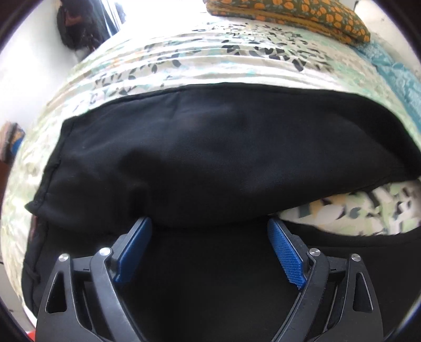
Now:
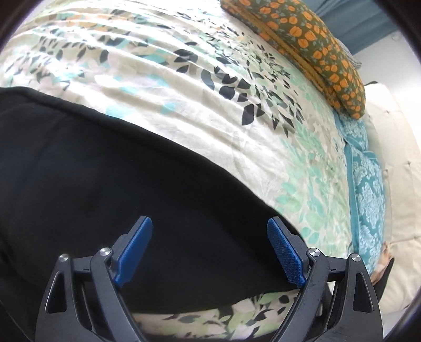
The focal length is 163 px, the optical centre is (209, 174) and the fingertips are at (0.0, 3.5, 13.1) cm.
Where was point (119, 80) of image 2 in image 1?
[203, 70]
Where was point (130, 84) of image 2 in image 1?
[213, 69]
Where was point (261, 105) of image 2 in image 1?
[300, 59]
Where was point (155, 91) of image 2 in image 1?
[234, 68]
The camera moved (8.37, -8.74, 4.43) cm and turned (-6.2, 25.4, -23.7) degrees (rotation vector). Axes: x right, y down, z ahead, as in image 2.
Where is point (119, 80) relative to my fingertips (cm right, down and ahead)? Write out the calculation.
Match in image 1: (203, 70)
Lens distortion: too large to triangulate
Estimated depth ~ 15.4 cm
Right of the camera ~ -11.1 cm
Down from the camera ~ -11.6 cm
From the fingertips = (right, down, depth) - fingertips = (-11.1, -11.6, 15.4) - (0.0, 3.5, 13.1) = (-11.1, -15.1, 2.3) cm
Between the fingers? no
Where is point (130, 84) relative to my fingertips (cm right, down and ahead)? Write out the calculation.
Match in image 1: (213, 69)
Lens distortion: too large to triangulate
Estimated depth ~ 16.1 cm
Right of the camera ~ -9.7 cm
Down from the camera ~ -11.1 cm
From the fingertips = (right, down, depth) - fingertips = (-9.7, -11.1, 16.1) - (0.0, 3.5, 13.1) = (-9.7, -14.6, 3.0) cm
Between the fingers? no
